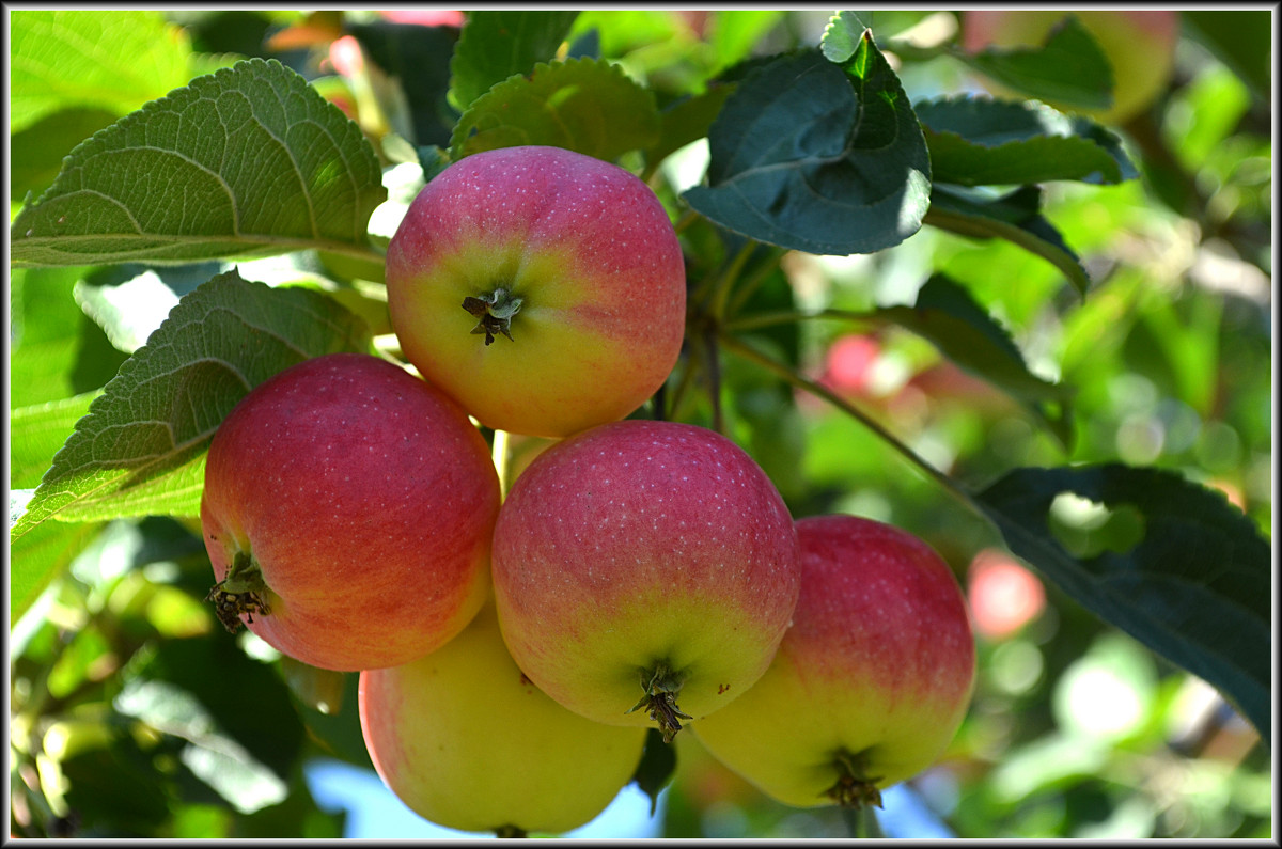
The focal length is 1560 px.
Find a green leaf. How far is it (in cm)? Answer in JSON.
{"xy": [209, 177], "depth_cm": 23.4}
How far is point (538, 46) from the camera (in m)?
0.294
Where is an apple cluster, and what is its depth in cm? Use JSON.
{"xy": [573, 537], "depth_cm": 22.2}
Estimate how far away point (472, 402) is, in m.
0.238
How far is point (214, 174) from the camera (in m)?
0.234
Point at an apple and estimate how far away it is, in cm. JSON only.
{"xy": [348, 513], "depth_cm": 22.4}
